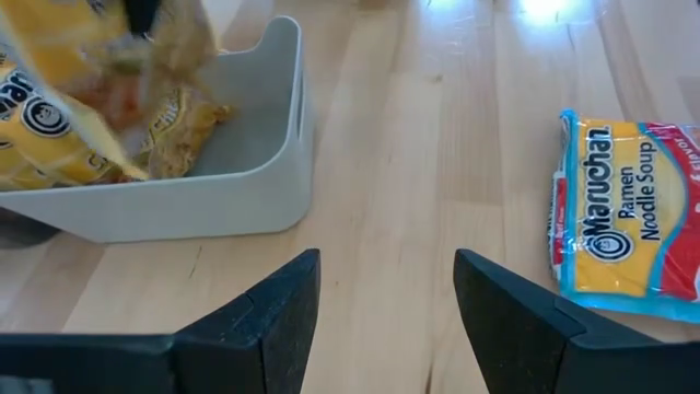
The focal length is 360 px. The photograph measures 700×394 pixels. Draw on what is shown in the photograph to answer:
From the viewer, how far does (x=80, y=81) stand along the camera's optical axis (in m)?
0.162

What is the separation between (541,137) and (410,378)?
20.2 cm

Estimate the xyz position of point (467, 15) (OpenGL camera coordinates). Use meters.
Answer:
(0.117, 0.189, -0.360)

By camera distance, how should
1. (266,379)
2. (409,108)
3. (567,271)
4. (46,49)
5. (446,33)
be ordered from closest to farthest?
(266,379) < (46,49) < (567,271) < (409,108) < (446,33)

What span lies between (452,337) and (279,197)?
0.131 metres

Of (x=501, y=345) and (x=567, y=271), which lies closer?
(x=501, y=345)

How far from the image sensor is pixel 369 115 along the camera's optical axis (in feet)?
0.992

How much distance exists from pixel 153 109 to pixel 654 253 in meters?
0.293

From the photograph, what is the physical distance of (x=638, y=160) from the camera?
0.220 meters

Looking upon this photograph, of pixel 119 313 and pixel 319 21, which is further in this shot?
pixel 319 21

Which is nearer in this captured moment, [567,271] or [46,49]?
[46,49]

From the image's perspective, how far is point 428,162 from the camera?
272mm

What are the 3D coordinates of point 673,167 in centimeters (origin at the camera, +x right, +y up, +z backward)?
(19.2, 2.0, -21.0)

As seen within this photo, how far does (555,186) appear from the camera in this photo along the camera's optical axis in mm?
239

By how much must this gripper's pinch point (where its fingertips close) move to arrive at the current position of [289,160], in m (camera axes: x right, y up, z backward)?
(-0.045, 0.041, -0.084)

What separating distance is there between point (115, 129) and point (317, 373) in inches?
6.84

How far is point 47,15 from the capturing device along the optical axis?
14.2 centimetres

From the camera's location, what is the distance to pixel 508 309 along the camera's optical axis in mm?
74

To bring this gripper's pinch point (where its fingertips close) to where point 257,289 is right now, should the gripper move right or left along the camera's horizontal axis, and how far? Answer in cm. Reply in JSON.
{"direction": "left", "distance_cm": 3.1}

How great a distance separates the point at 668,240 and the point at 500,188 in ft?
0.316

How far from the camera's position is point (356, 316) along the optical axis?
0.714ft

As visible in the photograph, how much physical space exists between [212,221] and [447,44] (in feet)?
0.882

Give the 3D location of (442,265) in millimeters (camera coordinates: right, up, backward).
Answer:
(58, -42, -229)

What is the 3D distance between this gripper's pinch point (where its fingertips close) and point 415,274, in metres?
0.125

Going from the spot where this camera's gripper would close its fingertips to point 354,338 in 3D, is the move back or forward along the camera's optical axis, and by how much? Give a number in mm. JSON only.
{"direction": "forward", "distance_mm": 102}

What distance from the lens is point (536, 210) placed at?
243mm

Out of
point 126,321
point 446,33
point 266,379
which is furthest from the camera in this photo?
point 446,33
